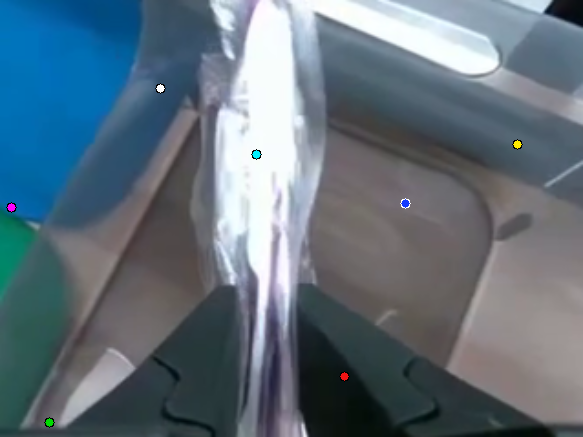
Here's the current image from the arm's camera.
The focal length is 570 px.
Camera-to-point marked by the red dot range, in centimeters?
approx. 7.5 centimeters
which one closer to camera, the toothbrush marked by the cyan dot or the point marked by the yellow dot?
the toothbrush marked by the cyan dot
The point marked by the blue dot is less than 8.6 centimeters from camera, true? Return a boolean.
false
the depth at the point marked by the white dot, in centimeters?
approx. 21.4 centimeters
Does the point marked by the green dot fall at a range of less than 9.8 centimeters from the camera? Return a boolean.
false
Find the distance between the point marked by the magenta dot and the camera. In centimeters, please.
approx. 20.1 centimeters
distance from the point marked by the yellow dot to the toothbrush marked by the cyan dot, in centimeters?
approx. 11.8 centimeters
